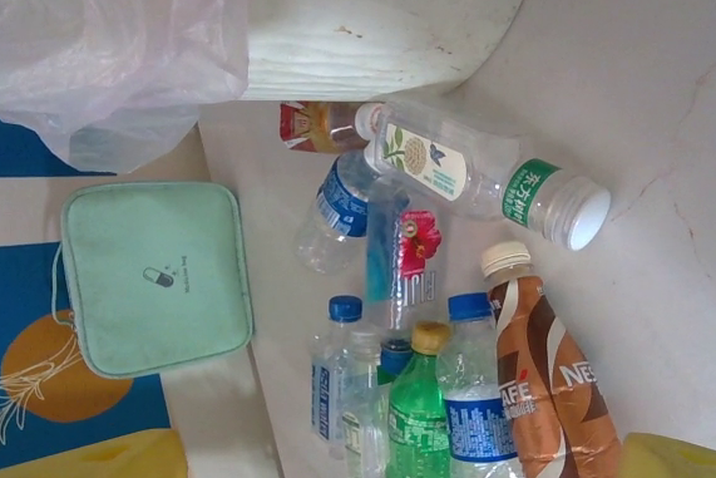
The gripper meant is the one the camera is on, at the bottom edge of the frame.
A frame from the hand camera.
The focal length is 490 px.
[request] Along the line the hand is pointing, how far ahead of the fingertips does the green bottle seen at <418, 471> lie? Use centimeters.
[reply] 21 centimeters more.
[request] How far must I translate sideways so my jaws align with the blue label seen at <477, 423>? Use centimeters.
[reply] Maybe 5 centimeters right.
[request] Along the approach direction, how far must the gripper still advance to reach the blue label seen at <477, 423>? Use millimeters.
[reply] 178 millimeters along the approach axis.
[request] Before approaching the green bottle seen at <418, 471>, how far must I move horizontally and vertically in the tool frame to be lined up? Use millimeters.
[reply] It's 15 millimeters right and 233 millimeters down in the gripper's frame.
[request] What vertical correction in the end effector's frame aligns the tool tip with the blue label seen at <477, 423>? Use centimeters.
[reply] In the gripper's frame, the vertical correction needed to align with the blue label seen at <477, 423> is 16 centimeters down.
